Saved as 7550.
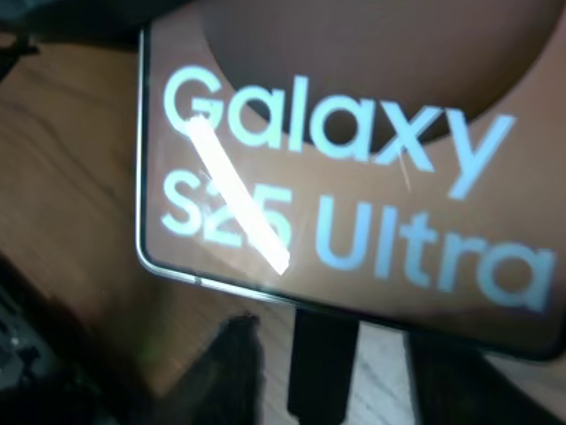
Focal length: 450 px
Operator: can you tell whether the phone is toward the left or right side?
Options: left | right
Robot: right
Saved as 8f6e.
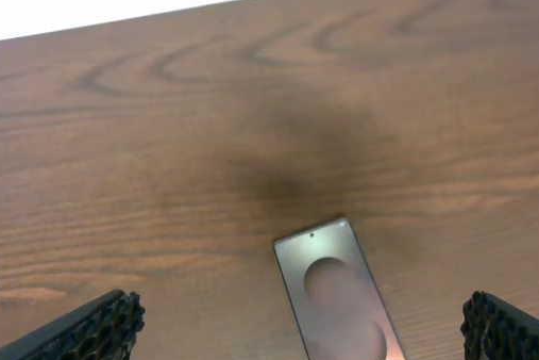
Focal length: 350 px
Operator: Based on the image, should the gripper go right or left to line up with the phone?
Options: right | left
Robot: right
